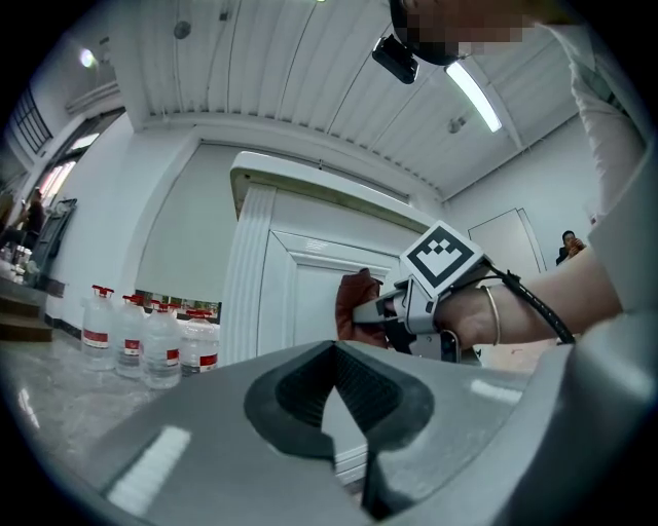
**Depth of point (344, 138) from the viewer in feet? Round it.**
Approximately 6 ft.

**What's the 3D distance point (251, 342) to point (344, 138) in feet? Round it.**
Looks like 9 ft.

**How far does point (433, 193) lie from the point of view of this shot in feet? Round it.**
Looks like 9 ft.

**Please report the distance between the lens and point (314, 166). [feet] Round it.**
That's 7 ft.

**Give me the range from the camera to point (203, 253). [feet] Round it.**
Approximately 4 ft.

